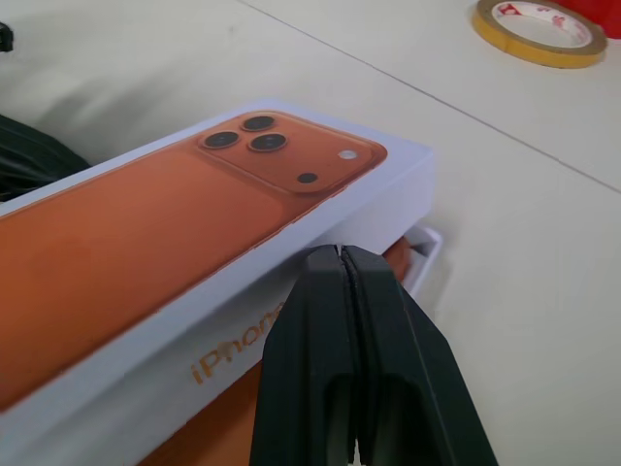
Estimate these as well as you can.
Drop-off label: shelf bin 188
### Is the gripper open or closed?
The gripper is closed.

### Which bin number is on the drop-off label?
The label says bin 188.

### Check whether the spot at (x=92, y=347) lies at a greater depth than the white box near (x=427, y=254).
No

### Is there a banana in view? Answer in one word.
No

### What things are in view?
There is a white iPhone box with an orange phone pictured on it, a roll of yellow tape, part of a red object and dark gripper fingers on a white surface.

